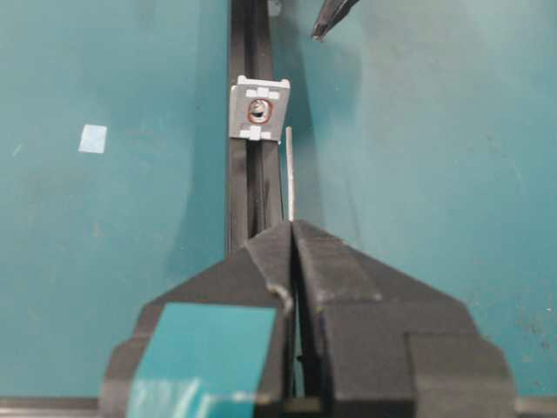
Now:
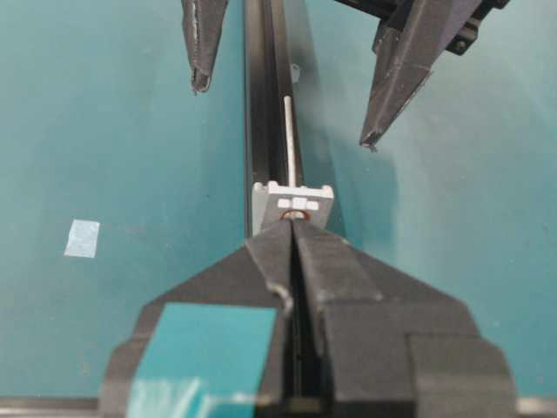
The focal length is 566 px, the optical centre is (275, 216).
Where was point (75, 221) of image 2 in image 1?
[85, 125]
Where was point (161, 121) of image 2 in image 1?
[156, 47]
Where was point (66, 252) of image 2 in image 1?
[80, 149]
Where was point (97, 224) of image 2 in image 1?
[104, 128]
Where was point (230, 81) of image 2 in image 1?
[215, 14]
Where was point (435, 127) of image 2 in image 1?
[399, 51]
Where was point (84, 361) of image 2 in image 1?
[99, 227]
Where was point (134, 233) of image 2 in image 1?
[135, 135]
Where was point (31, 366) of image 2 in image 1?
[57, 230]
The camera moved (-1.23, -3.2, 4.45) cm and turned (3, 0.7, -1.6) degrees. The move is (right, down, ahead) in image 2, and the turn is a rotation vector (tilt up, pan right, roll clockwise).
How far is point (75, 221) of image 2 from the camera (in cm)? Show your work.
Match in image 1: (85, 125)
Lens distortion: small
With the camera's turn undone = (85, 125) rotated by (-3, -0.7, 1.6) degrees = (81, 150)
Parallax in y = 150 - 221 = -71 px
Pixels from centre = 150 - 216 = -66 px
Depth = (focal length * move down - pixels from centre * move ahead) / parallax = (566 * (-3.2) - (-66) * 4.45) / (-71) = (-1811.2 - (-293.7)) / (-71) = -1517.5 / (-71) = 21.4 cm
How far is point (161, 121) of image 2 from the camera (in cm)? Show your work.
Match in image 1: (156, 47)
Lens distortion: small
With the camera's turn undone = (156, 47) rotated by (-3, -0.7, 1.6) degrees = (155, 75)
Parallax in y = 75 - 121 = -46 px
Pixels from centre = 75 - 216 = -141 px
Depth = (focal length * move down - pixels from centre * move ahead) / parallax = (566 * (-3.2) - (-141) * 4.45) / (-46) = (-1811.2 - (-627.45)) / (-46) = -1183.75 / (-46) = 25.7 cm
